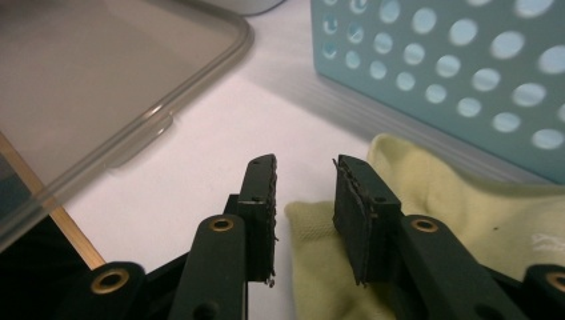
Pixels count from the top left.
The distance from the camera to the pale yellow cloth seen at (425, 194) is 10.1 cm.
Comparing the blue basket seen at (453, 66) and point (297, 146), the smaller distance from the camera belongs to the blue basket seen at (453, 66).
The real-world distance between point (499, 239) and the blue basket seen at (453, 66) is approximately 6.9 cm.
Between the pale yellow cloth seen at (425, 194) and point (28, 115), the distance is 23.0 cm.
